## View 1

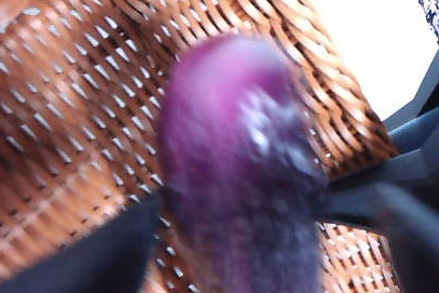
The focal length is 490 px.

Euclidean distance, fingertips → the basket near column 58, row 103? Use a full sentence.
The gap from the gripper tips to the basket near column 58, row 103 is around 13 centimeters.
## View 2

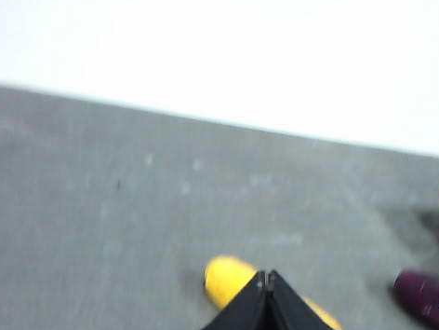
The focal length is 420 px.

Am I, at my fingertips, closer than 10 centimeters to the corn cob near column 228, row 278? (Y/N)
N
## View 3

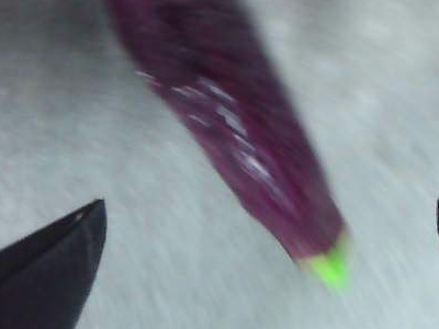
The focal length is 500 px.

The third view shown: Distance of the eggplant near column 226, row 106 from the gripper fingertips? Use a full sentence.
Measured from the fingertips, the eggplant near column 226, row 106 is 6 centimeters away.
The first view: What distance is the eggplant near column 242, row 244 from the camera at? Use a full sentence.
The image puts the eggplant near column 242, row 244 at a depth of 12 centimeters.
